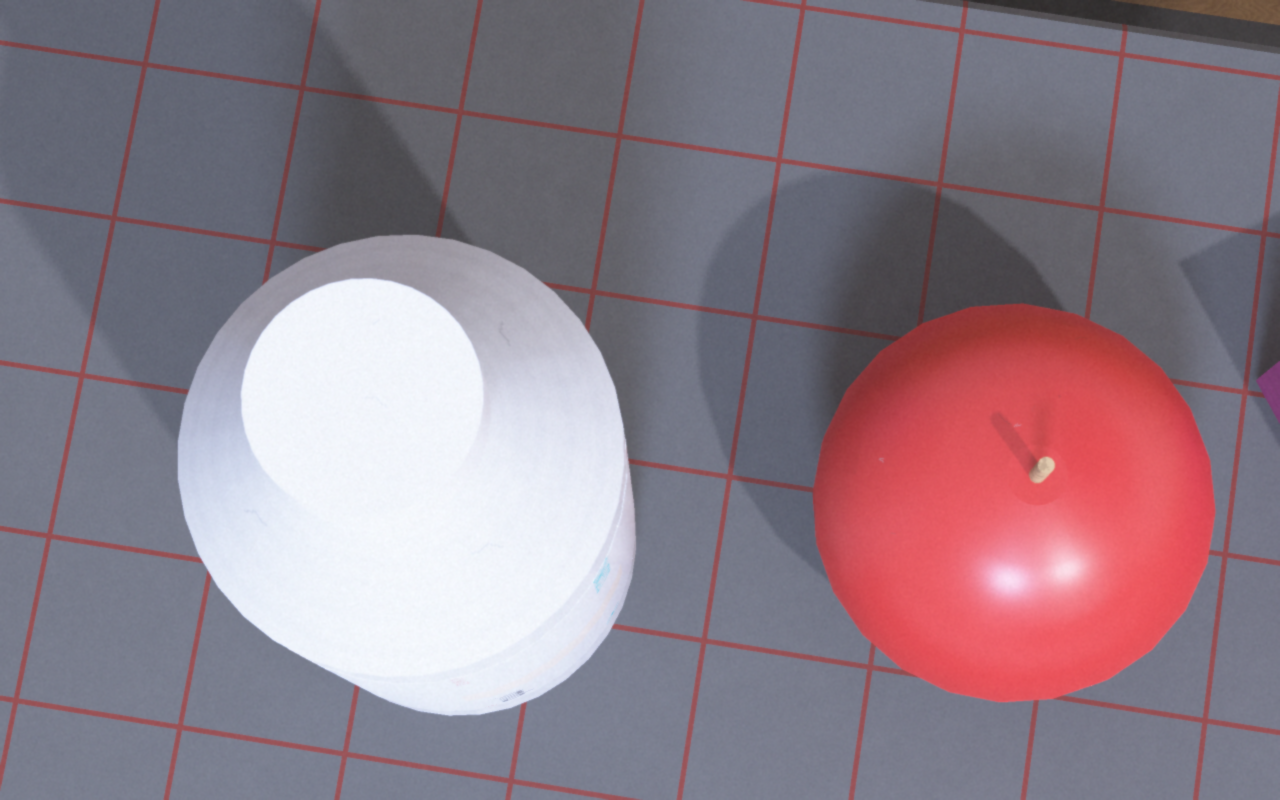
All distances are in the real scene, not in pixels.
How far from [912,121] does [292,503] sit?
17.9 cm

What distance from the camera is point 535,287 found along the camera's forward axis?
0.357 meters

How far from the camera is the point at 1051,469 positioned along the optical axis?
1.254 feet

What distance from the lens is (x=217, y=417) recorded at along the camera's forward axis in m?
0.345

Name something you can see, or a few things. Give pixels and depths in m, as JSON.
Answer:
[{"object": "bottle", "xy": [413, 473], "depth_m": 0.311}]

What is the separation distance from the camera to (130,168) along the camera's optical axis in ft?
1.531

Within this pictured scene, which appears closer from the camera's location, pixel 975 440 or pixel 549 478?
pixel 549 478

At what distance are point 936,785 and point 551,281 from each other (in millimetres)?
114

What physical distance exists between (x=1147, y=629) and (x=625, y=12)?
15.3 centimetres

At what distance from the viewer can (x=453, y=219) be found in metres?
0.464

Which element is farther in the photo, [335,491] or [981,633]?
[981,633]

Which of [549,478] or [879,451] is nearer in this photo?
[549,478]

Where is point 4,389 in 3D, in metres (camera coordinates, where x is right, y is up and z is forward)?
(-0.116, 0.002, 0.460)

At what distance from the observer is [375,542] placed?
0.329m

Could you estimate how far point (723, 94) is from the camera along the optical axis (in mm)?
467

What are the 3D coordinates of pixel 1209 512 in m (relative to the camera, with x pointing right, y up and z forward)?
(0.092, -0.018, 0.408)

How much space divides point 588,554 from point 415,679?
1.23 inches

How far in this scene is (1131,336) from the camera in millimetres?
458
